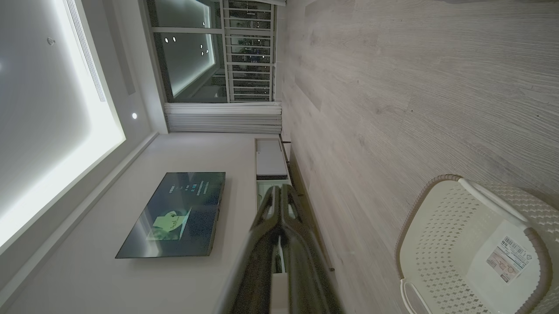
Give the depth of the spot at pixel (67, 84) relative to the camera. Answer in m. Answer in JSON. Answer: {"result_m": 2.81}
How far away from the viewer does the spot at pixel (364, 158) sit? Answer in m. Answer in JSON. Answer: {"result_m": 1.02}
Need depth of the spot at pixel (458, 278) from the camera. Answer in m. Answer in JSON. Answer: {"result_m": 0.49}
